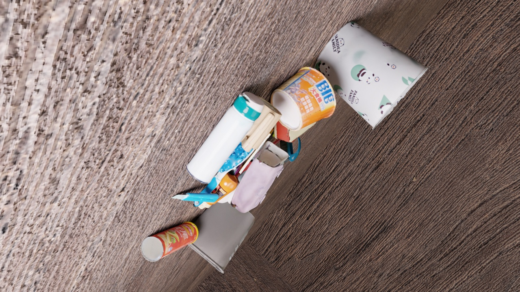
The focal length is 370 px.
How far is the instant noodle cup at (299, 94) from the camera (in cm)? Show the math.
Edge pixels: (272, 105), (328, 80)
Real span across the view ≈ 15.9 cm
Span in pixels = sqrt((328 - 272)^2 + (105 - 80)^2) = 61 px
Distance from the camera = focal length * real span / span in pixels = 370 * 15.9 / 61 = 96.4 cm
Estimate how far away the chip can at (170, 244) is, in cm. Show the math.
Edge pixels: (141, 253), (196, 226)
Real span across the view ≈ 18.2 cm
Span in pixels = sqrt((196 - 141)^2 + (253 - 226)^2) = 61 px
Distance from the camera = focal length * real span / span in pixels = 370 * 18.2 / 61 = 110.4 cm
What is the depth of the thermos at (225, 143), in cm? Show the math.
Edge pixels: (257, 95), (194, 178)
Real span across the view ≈ 23.1 cm
Span in pixels = sqrt((257 - 194)^2 + (178 - 95)^2) = 104 px
Distance from the camera = focal length * real span / span in pixels = 370 * 23.1 / 104 = 82.2 cm
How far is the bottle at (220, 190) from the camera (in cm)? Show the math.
Edge pixels: (232, 174), (202, 209)
Real span across the view ≈ 14.0 cm
Span in pixels = sqrt((232 - 202)^2 + (209 - 174)^2) = 46 px
Distance from the camera = focal length * real span / span in pixels = 370 * 14.0 / 46 = 112.6 cm
